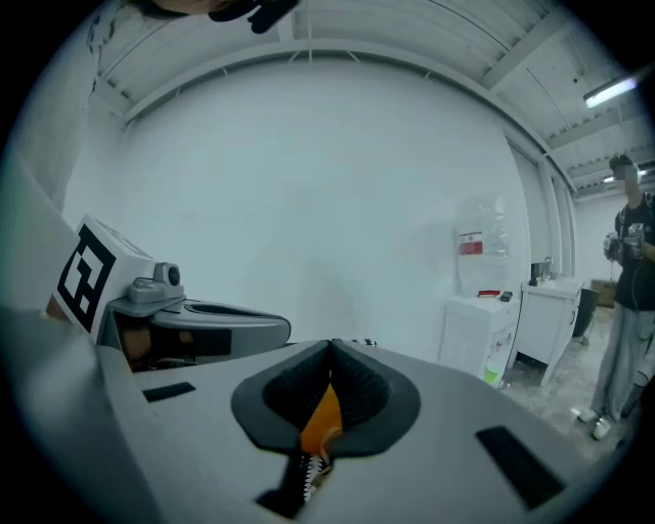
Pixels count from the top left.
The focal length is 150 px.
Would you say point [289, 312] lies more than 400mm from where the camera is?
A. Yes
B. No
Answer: A
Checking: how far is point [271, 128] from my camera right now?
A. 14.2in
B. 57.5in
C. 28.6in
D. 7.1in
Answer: C
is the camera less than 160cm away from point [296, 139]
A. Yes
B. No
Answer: A
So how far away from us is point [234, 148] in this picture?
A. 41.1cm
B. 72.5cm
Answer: B
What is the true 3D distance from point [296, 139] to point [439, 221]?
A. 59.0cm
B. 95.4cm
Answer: B
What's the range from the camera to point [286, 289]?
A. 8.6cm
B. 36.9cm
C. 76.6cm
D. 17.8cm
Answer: C
